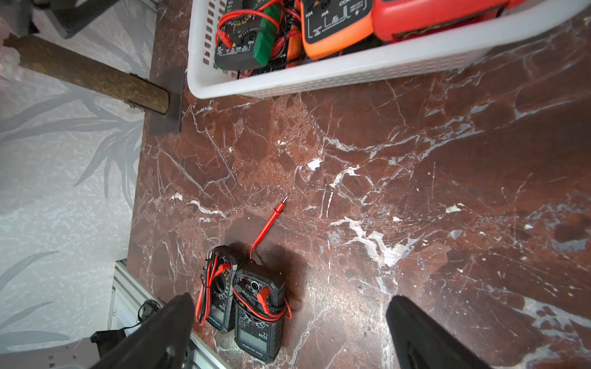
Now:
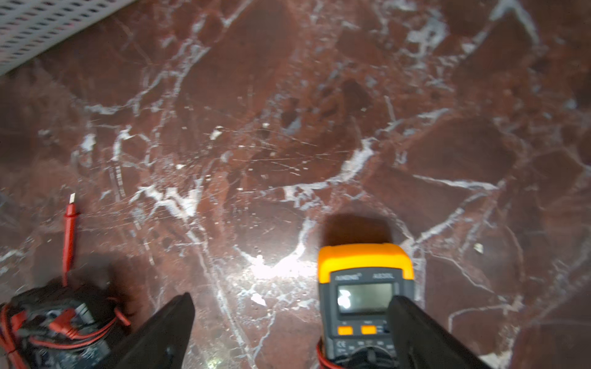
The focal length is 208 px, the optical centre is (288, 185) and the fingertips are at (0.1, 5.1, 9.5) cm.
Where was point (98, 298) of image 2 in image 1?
[283, 289]
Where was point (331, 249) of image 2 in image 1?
out of view
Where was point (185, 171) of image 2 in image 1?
[400, 225]
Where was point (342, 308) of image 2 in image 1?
out of view
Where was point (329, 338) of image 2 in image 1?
out of view
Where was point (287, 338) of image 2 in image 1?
out of view
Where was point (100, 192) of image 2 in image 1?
[307, 205]
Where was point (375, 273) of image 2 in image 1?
out of view
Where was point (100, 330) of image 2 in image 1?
[277, 315]
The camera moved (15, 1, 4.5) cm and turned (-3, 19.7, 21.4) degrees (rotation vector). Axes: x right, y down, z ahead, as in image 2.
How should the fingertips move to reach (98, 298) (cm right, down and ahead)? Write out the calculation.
Match in image 1: (283, 289)
Lens distortion: small
Without the rotation = (283, 289) rotated by (3, -19.7, -21.4) degrees = (249, 287)
Shift in x = 249 - 98 = 151 px
Pixels from centre = 249 - 288 = -39 px
Depth = (focal length × move right - pixels from centre × move ahead) / shift = (208 × 15 - (-39) × 4.5) / 151 = (3120 - (-175.5)) / 151 = 3295.5 / 151 = 21.8 cm
Right of the camera ≈ -19.9 cm
Down from the camera ≈ 11.0 cm
From the fingertips = (right, down, depth) - fingertips = (-19.9, 11.0, 21.8) - (0.1, 5.1, 9.5) = (-20.0, 5.9, 12.3) cm
Between the fingers? no
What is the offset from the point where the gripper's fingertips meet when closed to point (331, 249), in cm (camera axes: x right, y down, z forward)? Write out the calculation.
Match in image 1: out of view, so can't triangulate
Estimated depth ≈ 16.2 cm
Right of the camera ≈ 3.4 cm
Down from the camera ≈ 4.7 cm
From the fingertips = (right, down, depth) - fingertips = (3.4, 4.7, 16.2) - (0.1, 5.1, 9.5) = (3.3, -0.4, 6.7) cm
Between the fingers? no
